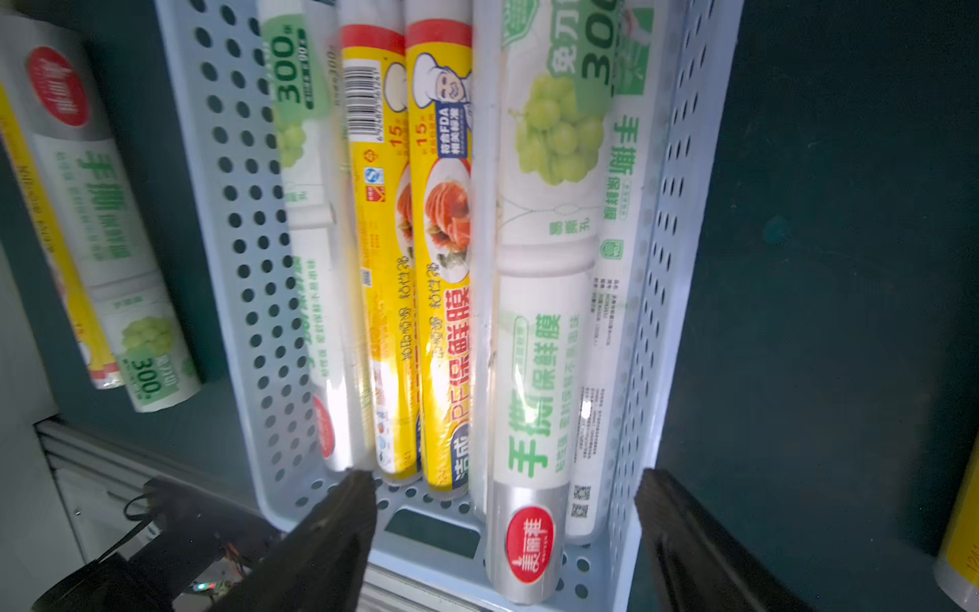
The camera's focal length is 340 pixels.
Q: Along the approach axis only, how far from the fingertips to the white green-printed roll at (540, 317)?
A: about 6.8 centimeters
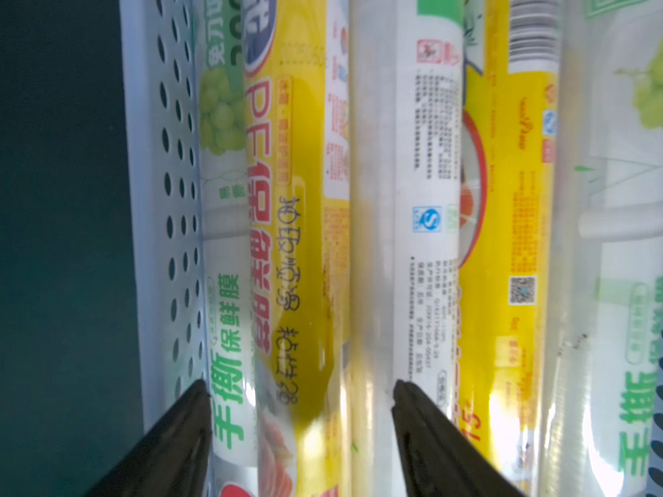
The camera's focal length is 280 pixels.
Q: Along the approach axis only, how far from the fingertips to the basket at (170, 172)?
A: about 4.3 centimeters
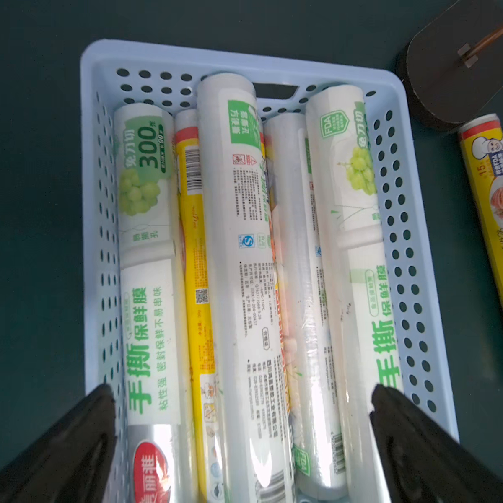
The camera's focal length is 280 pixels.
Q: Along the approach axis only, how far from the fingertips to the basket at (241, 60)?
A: about 18.2 centimeters
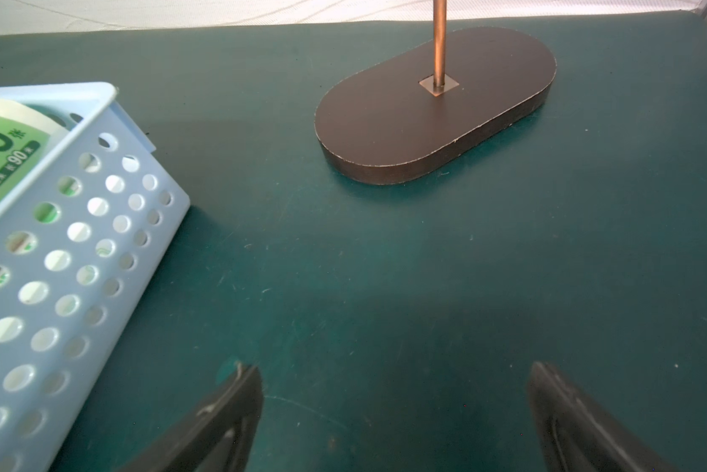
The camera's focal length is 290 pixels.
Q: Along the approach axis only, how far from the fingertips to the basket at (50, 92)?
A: about 11.5 centimeters
